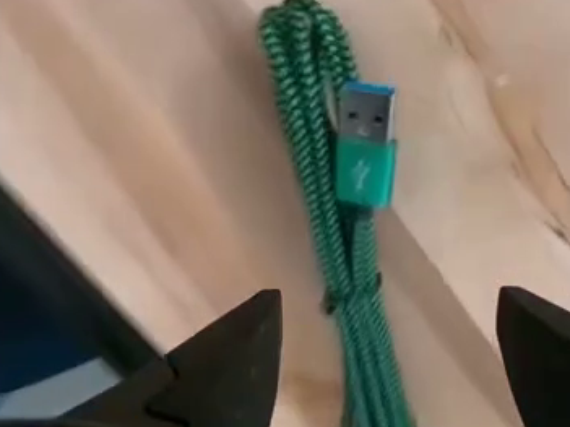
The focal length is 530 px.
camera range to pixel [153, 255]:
0.176 m.
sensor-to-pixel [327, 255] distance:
0.141 m.
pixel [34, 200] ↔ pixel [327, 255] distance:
0.099 m.
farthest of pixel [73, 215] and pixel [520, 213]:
Pixel [73, 215].
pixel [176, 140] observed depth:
0.159 m.
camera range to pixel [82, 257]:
0.182 m.
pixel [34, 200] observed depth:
0.178 m.
